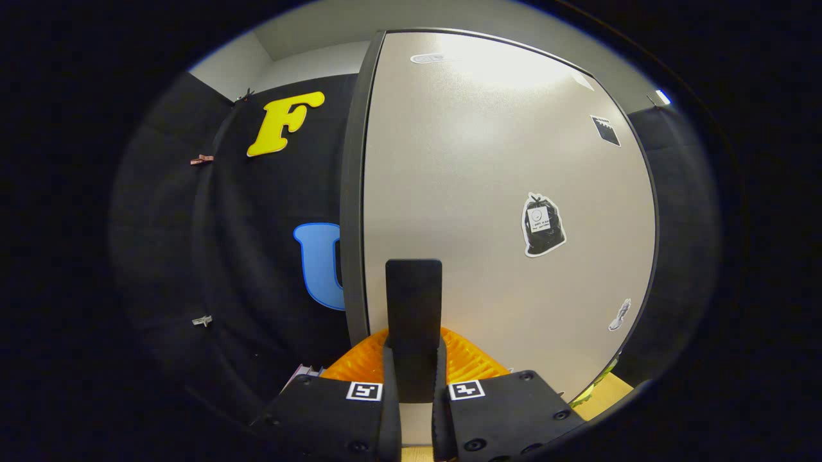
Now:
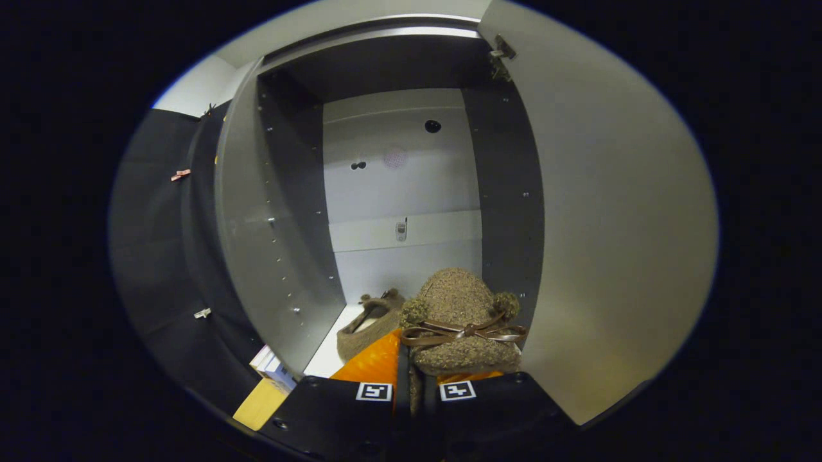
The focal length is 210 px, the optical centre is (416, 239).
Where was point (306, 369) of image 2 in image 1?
hidden
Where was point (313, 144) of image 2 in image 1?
hidden
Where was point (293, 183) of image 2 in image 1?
hidden
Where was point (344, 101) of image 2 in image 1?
hidden
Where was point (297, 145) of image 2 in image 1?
hidden
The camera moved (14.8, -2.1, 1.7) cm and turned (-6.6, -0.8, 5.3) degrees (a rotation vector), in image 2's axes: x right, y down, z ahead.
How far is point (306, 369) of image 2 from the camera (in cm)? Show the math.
Same point in image 1: hidden, so can't triangulate
Estimated depth: about 24.7 cm
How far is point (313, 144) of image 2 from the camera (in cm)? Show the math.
Same point in image 1: hidden, so can't triangulate
Estimated depth: about 35.9 cm
